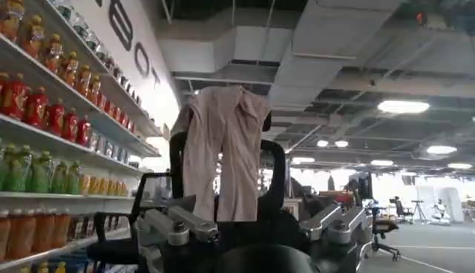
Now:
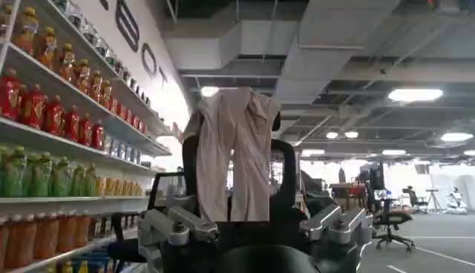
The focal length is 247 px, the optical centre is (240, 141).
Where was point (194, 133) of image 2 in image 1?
[182, 130]
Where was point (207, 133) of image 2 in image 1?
[196, 130]
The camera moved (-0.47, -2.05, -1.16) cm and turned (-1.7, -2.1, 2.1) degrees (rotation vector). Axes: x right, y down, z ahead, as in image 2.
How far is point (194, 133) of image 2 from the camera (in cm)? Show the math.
Match in image 1: (182, 130)
Lens distortion: small
Corrected for the turn = (182, 130) rotated by (1.7, 2.1, -2.1) degrees = (191, 125)
Shift in y = 125 − 133 = -8 px, too small to triangulate
Estimated depth ≈ 63.3 cm
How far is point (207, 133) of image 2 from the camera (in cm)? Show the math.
Match in image 1: (196, 130)
Lens distortion: small
Corrected for the turn = (196, 130) rotated by (1.7, 2.1, -2.1) degrees = (205, 124)
Shift in y = 124 − 133 = -9 px, too small to triangulate
Estimated depth ≈ 59.9 cm
